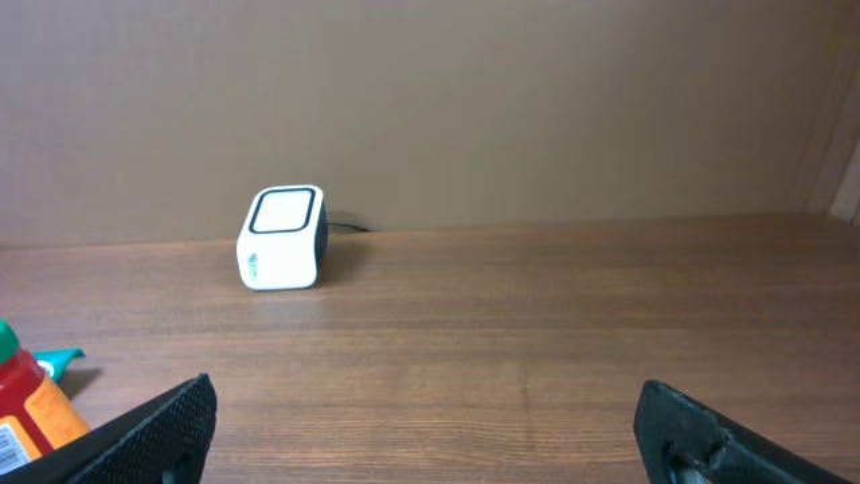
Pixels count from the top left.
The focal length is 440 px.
In a nearest-first ordering of the pale green packet seen at x=55, y=360 and the red bottle seen at x=43, y=424 by distance from the camera, would placing the red bottle seen at x=43, y=424 first be correct or wrong?
Correct

Which vertical edge of the frame is the closest one to the pale green packet seen at x=55, y=360, right or left?
Left

If the camera focused exactly on the pale green packet seen at x=55, y=360, would the red bottle seen at x=43, y=424 be blurred because it lies behind the focus or in front of the focus?
In front of the focus

